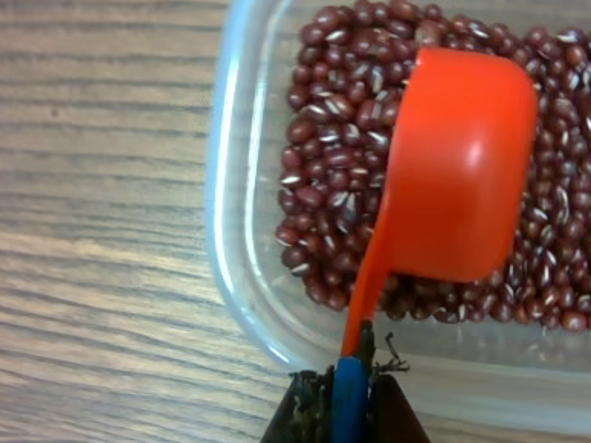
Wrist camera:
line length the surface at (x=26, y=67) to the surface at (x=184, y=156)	6.8 centimeters
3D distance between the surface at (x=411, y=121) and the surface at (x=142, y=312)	12.7 centimeters
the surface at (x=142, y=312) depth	19.0 centimeters
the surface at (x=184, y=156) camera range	18.9 centimeters
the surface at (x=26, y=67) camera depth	19.7 centimeters
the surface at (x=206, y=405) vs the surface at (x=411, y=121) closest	The surface at (x=411, y=121)
